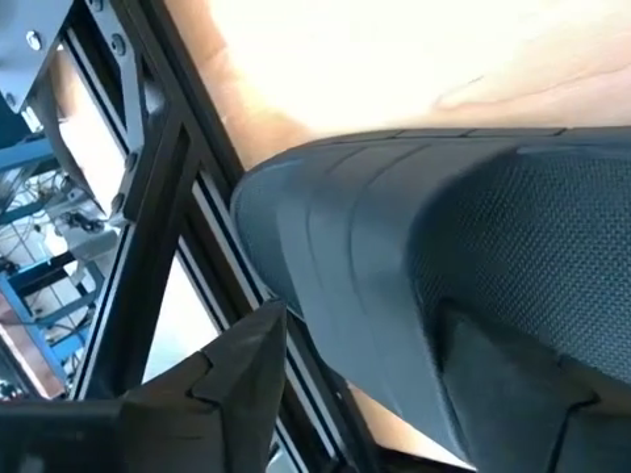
| viewer distance to pixel (224, 204) | 219 mm |
| depth reading for pixel (451, 38) | 133 mm |
| camera range to pixel (44, 440) | 37 mm |
| viewer distance to pixel (118, 36) | 188 mm |
| distance from camera to pixel (161, 96) | 196 mm |
| distance camera to pixel (400, 109) | 154 mm |
| measured depth of pixel (362, 394) | 245 mm |
| estimated 3D distance, pixel (362, 394) to pixel (224, 204) | 134 mm |
